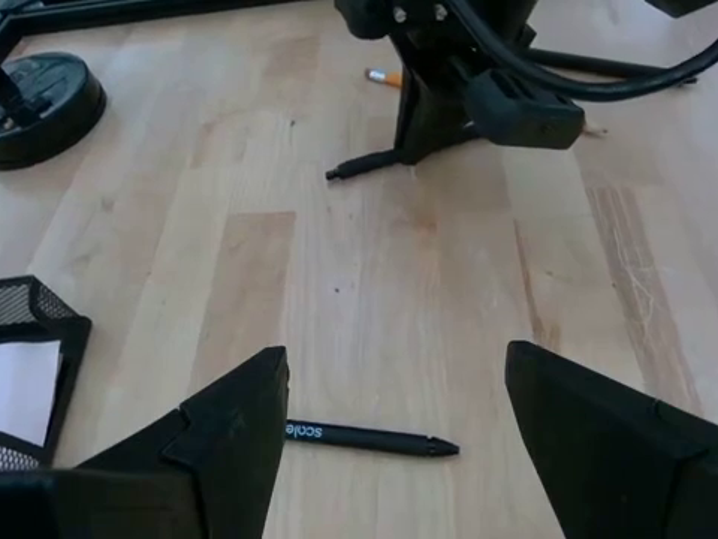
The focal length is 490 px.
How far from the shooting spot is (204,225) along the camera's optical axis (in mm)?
332

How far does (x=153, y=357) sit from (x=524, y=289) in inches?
8.50

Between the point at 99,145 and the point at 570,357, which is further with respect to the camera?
the point at 99,145

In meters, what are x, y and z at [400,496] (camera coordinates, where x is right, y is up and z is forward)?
(0.019, -0.104, 0.220)

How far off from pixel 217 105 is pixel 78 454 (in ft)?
0.941

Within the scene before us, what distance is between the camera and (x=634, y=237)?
0.926ft

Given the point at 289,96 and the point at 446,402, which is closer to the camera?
the point at 446,402

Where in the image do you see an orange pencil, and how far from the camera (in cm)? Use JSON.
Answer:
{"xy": [382, 75], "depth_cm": 40.0}

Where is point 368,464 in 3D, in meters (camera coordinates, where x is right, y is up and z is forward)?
(0.004, -0.093, 0.229)

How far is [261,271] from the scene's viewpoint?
11.93 inches

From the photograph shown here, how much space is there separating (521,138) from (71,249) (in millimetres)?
303

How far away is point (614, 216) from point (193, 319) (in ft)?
0.853

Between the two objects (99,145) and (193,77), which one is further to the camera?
(193,77)

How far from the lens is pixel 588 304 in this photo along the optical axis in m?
0.262

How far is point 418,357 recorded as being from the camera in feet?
0.844

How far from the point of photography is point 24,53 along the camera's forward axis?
50.7 centimetres

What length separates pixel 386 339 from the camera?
0.265 meters

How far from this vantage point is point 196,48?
0.466 meters
